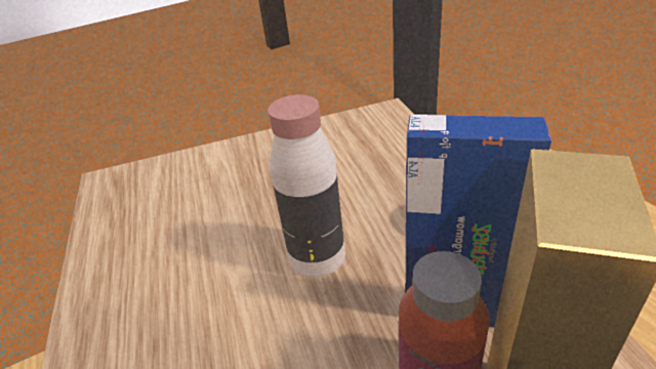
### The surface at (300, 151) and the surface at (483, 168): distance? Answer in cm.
10.6

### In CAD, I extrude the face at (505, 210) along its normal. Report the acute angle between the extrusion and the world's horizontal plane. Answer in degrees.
0

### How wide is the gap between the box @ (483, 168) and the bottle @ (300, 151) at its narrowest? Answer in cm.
5.3

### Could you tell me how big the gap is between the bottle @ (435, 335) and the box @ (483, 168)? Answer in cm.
1.8

